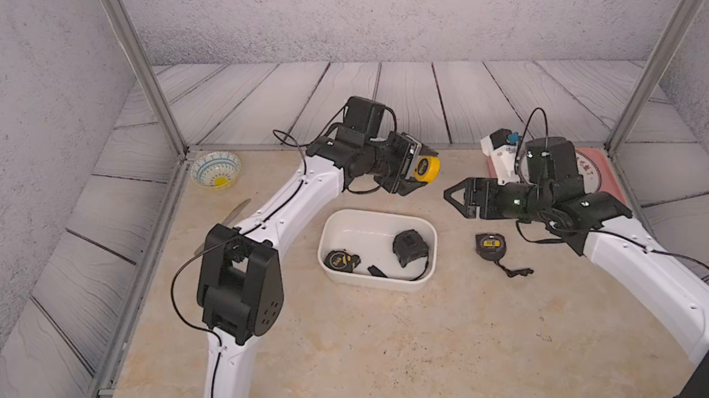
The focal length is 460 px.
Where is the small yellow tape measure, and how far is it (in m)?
(427, 169), 0.863 m
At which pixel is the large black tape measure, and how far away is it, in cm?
(407, 246), 99.4 cm
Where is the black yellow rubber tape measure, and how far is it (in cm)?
(341, 260), 97.6 cm
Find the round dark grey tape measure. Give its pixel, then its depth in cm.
(491, 247), 99.3 cm
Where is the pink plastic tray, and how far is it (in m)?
(608, 184), 1.142 m
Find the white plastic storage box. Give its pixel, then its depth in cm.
(370, 235), 105.5 cm
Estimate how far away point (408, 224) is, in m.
1.002
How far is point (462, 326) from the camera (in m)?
0.918
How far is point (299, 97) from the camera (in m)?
1.163
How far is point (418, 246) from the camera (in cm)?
99.5
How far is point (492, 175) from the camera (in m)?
1.166
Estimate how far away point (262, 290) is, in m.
0.537
